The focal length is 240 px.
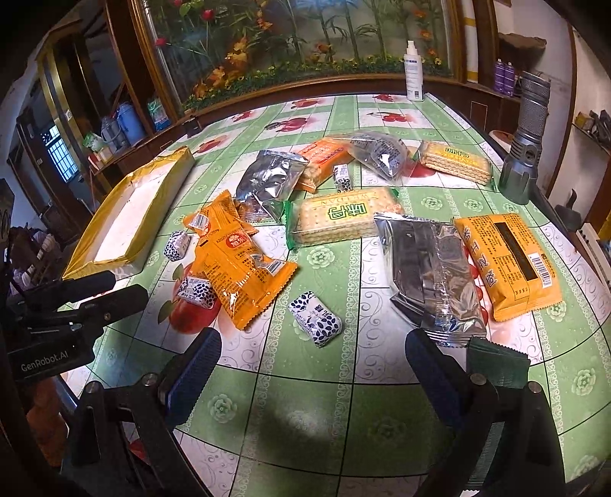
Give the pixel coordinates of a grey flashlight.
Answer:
[525, 142]

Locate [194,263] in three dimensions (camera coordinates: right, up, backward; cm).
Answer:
(-10.4, 0.0, -18.9)

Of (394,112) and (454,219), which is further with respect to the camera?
(394,112)

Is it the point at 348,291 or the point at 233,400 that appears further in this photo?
the point at 348,291

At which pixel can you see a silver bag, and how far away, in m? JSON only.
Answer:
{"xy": [432, 275], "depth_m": 0.131}

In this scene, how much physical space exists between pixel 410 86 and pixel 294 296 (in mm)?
593

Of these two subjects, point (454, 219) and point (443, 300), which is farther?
point (454, 219)

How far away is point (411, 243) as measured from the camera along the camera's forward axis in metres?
0.147

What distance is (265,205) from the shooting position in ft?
0.708

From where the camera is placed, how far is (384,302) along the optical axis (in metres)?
0.152

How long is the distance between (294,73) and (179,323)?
1.386 meters

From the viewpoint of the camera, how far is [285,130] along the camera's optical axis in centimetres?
40.6

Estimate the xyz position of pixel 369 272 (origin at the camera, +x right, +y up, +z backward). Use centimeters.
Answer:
(4.3, -0.7, -17.0)

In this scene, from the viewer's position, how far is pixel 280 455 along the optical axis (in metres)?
0.101

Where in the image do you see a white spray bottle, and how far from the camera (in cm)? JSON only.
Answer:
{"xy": [414, 73], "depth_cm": 39.0}

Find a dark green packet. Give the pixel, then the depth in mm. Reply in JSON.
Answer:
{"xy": [497, 363], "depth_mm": 101}

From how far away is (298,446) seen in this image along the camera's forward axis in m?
0.104

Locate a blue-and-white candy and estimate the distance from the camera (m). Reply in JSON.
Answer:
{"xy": [315, 317], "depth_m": 0.138}

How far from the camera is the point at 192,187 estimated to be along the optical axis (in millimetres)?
325

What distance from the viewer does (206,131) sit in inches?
22.93

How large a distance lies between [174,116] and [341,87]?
42.69 inches

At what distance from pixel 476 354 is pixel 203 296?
0.643 ft
